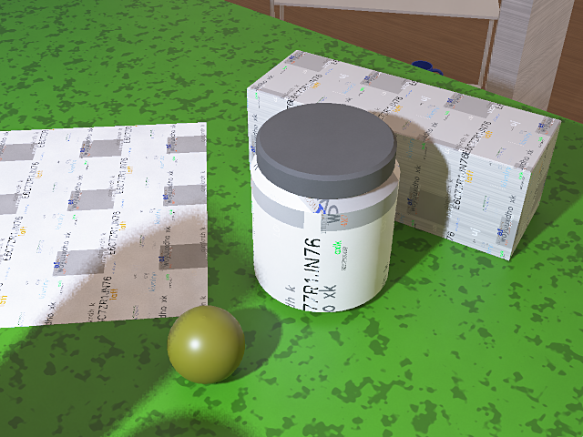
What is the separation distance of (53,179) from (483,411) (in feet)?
1.08

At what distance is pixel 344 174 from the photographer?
1.213ft

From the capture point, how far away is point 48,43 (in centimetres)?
69.9

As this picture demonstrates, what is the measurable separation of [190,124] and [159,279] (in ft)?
0.58

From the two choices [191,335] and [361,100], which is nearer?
[191,335]

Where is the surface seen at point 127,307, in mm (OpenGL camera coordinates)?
(-95, -51, -432)

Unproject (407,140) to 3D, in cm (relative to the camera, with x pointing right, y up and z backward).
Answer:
(7.0, 4.7, -45.4)

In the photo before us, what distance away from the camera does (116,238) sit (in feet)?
1.57

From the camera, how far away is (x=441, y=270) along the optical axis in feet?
1.50

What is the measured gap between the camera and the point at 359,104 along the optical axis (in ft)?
1.58

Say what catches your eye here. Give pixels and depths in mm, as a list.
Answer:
- ball [206, 344]: 365 mm
- jar [323, 206]: 378 mm

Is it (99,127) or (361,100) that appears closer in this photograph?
(361,100)

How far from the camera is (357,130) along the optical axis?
15.80 inches

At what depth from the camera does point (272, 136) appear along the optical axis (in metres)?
0.40

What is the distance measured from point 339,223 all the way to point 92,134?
0.27 m

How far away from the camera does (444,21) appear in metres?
2.80

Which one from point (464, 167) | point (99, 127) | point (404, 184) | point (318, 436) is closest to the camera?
point (318, 436)

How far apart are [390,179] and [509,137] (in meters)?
0.10
